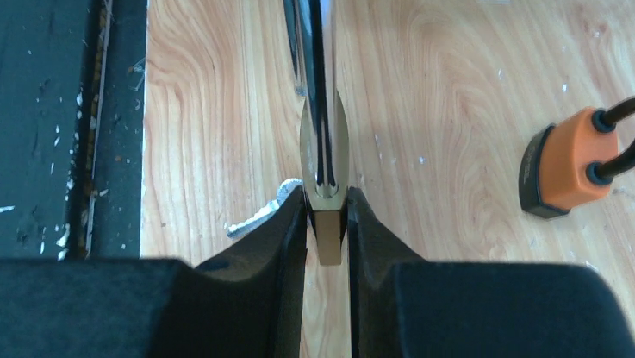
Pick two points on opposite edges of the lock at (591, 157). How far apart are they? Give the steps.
Physical size ≈ 3.8 cm
Endpoints: (571, 116), (608, 192)
Apparent size = √((608 − 571)² + (192 − 116)²) = 85 px
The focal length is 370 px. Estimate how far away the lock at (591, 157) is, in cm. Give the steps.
Distance from the camera = focal length × physical size ÷ apparent size = 370 × 3.8 ÷ 85 = 16.5 cm
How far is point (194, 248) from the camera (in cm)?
16.8
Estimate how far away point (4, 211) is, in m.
0.166
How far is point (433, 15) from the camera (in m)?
0.229
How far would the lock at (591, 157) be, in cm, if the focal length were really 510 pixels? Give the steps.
Distance from the camera = focal length × physical size ÷ apparent size = 510 × 3.8 ÷ 85 = 22.8 cm
